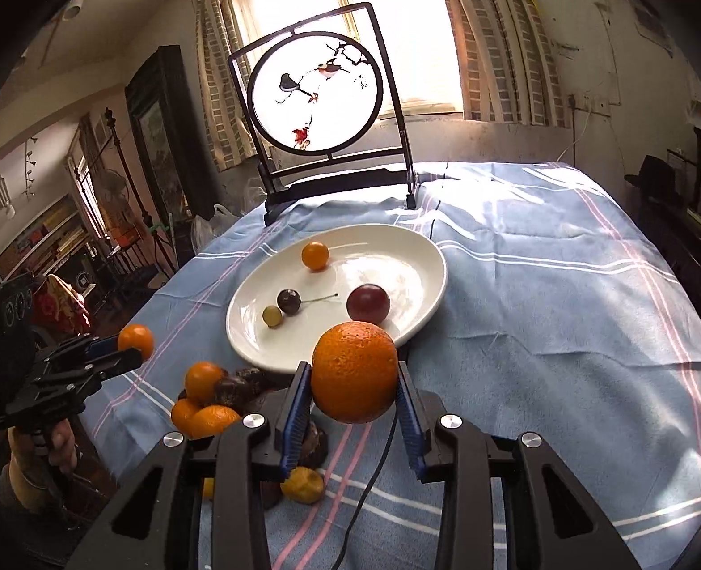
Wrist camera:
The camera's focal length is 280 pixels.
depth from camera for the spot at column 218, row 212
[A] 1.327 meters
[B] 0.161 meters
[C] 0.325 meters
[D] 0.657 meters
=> [A]
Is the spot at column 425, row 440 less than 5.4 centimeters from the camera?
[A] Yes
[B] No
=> [B]
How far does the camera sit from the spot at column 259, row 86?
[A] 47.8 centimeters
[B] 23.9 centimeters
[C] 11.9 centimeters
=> [A]
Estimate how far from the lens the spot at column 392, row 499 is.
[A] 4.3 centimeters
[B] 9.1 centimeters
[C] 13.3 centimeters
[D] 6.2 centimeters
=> [C]
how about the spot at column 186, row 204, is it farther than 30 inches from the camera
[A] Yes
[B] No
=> [A]
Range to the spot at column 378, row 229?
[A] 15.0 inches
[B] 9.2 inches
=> [A]
